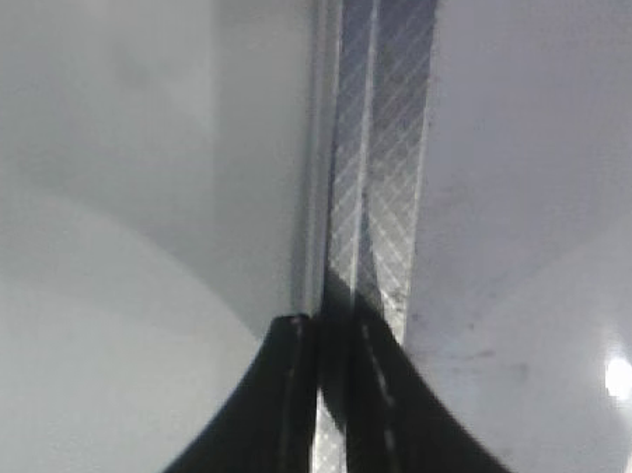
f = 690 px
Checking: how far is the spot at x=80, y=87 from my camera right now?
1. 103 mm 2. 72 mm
1
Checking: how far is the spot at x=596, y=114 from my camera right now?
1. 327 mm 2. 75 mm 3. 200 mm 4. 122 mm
4
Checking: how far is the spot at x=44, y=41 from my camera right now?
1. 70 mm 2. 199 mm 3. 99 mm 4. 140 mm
3
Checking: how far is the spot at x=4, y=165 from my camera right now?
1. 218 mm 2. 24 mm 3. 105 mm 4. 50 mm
3
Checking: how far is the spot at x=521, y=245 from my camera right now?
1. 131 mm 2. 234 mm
1
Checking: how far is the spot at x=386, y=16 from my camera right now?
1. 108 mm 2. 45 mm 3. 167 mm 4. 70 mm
1
